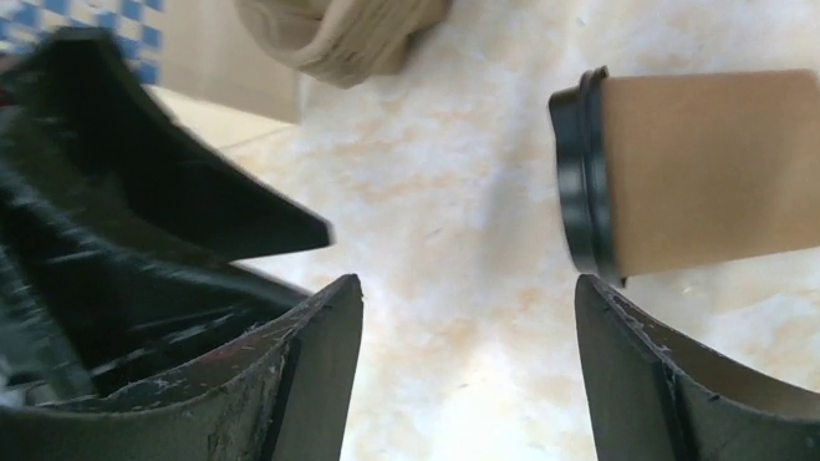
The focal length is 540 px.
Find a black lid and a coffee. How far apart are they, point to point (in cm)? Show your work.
Black lid: pixel (576, 104), depth ≈ 19.3 cm
Coffee: pixel (718, 165), depth ≈ 18.2 cm
Difference across the image ≈ 5.2 cm
Depth difference = 19.3 - 18.2 = 1.1 cm
Distance = √(difference across the image² + depth difference²) = √(5.2² + 1.1²) = 5.3 cm
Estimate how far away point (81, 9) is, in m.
0.286
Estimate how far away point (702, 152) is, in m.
0.183
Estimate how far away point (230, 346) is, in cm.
9.3
